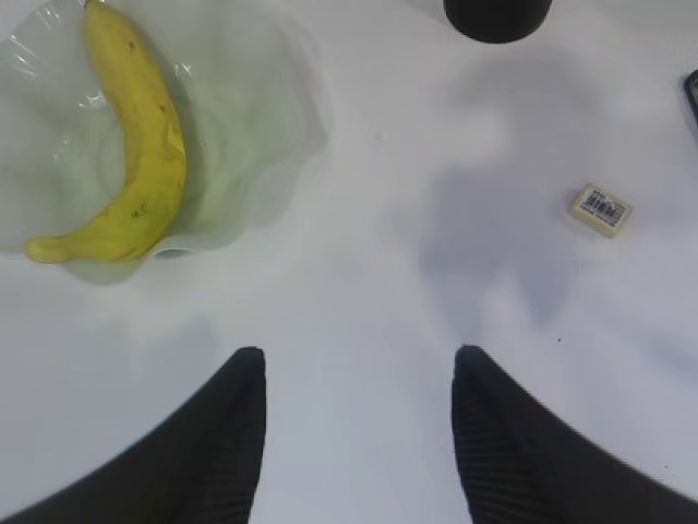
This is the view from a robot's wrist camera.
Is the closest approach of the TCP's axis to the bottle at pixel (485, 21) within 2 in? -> Nope.
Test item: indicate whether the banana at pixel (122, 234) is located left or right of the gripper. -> Left, I think.
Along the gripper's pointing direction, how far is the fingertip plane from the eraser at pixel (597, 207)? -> Approximately 8.9 in.
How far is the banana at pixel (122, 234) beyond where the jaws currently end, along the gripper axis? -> 7.5 in from the fingertips.
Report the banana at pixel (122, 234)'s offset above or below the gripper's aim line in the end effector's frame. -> It's 1.3 in down in the gripper's frame.
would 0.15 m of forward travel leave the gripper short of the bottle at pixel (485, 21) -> Yep.
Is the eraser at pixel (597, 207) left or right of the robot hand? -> Easy: right.
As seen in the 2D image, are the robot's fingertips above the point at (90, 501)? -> Yep.
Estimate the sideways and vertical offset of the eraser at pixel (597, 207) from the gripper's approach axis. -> Move 6.0 in right and 1.1 in down.
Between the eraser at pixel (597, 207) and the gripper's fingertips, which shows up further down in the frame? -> The gripper's fingertips are further down in the frame.
